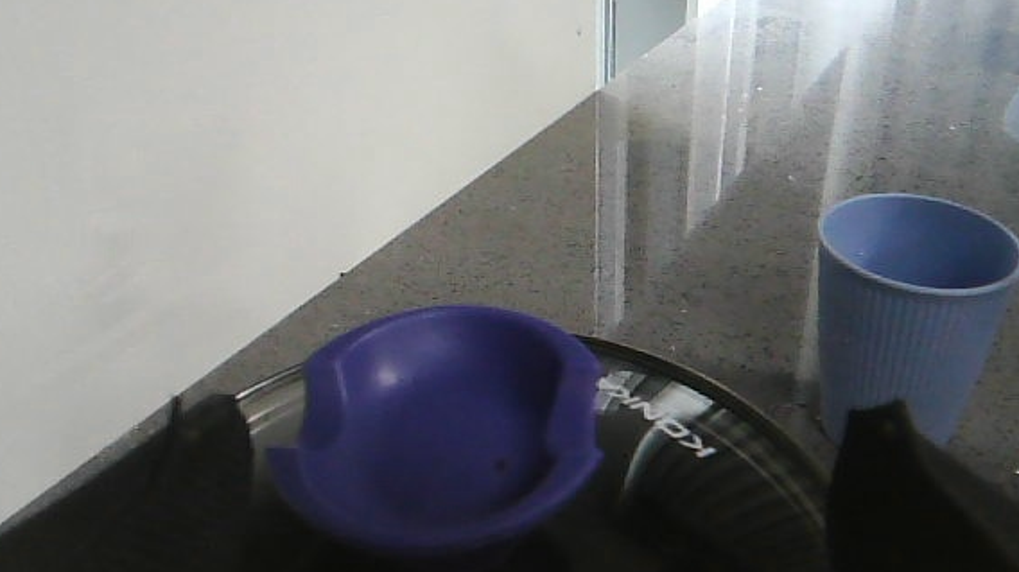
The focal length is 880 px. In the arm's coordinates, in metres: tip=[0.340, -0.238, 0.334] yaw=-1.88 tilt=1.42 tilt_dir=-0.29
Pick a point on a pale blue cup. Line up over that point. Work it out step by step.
Pale blue cup: at (924, 318)
Spot straight below the gripper: below the picture
Error right in the picture ≈ 0.140 m
Error up in the picture ≈ 0.197 m
Picture right, in the arm's axes = (cos(yaw), sin(yaw)) = (cos(-1.88), sin(-1.88)) = (-0.304, -0.953)
Picture up, in the arm's axes = (-sin(yaw), cos(yaw)) = (0.953, -0.304)
Move = error right * picture right + error up * picture up = 0.140 * (-0.304, -0.953) + 0.197 * (0.953, -0.304) = (0.145, -0.193) m
New position = tip + move = (0.340, -0.238) + (0.145, -0.193) = (0.485, -0.431) m
Distance to move = sqrt(0.145^2 + (-0.193)^2) = 0.241 m
Already lined up (within 0.02 m)? 0.241 >= 0.02, so no
